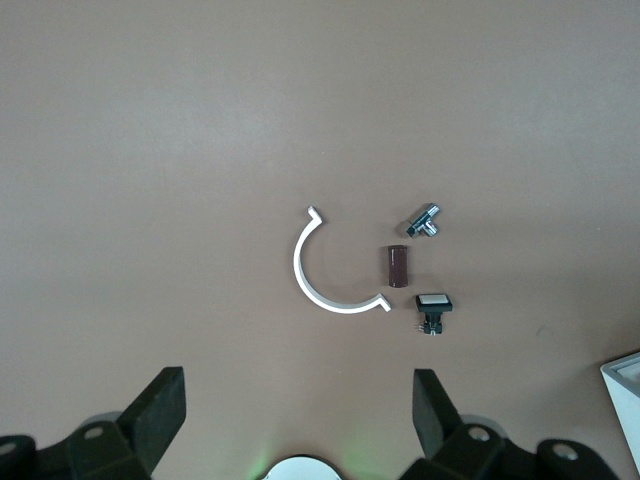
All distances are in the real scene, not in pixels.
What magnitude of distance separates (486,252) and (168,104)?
534mm

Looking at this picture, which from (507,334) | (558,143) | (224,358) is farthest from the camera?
(224,358)

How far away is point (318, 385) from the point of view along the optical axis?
657 millimetres

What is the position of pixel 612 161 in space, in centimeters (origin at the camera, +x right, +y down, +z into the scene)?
(41.8, -12.0, 55.5)

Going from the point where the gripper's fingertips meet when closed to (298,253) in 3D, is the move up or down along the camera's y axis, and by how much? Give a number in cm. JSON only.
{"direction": "up", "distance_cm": 4.8}

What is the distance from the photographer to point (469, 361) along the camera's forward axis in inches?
24.79

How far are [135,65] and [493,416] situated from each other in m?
0.798

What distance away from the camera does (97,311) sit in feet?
2.161

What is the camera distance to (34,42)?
0.578 m

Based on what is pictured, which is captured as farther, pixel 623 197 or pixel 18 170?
pixel 18 170

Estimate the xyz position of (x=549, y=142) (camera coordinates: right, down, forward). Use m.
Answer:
(0.327, -0.147, 0.555)

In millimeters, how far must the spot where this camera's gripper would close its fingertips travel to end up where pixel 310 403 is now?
544

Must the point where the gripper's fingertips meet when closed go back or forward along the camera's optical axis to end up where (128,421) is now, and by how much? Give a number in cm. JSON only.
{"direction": "back", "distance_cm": 4.9}

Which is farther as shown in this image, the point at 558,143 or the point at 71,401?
the point at 71,401

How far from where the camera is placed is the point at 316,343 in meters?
0.642

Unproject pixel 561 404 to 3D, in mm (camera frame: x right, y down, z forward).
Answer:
(393, 264, 633)

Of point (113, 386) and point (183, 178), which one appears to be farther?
point (113, 386)

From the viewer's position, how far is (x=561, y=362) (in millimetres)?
619

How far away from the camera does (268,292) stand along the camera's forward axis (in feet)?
2.067

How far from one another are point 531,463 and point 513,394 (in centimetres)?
62.6

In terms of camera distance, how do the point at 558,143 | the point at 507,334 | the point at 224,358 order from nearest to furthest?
1. the point at 558,143
2. the point at 507,334
3. the point at 224,358

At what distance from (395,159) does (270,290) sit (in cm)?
28.3

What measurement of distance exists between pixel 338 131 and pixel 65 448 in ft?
1.733

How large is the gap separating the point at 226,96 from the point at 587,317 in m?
0.651

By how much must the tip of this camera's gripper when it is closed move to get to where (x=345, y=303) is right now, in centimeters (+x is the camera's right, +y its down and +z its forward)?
(4.6, 3.3, 46.0)

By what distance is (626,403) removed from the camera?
22.30 inches

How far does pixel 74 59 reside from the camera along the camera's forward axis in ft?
1.898
